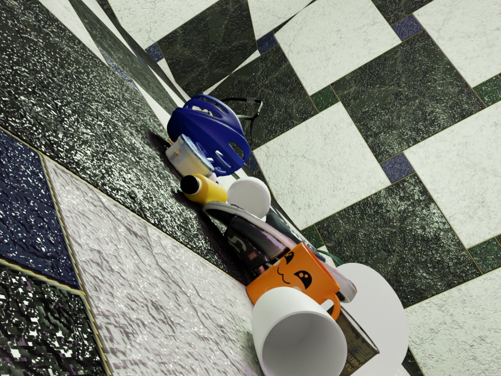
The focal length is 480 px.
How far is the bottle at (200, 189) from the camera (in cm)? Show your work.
Opposite edges: (180, 181), (226, 199)
Physical span ≈ 8.1 cm
Span in pixels = √((226 - 180)² + (199 - 181)²) = 49 px
Distance = focal length × physical span / span in pixels = 480 × 8.1 / 49 = 79.3 cm
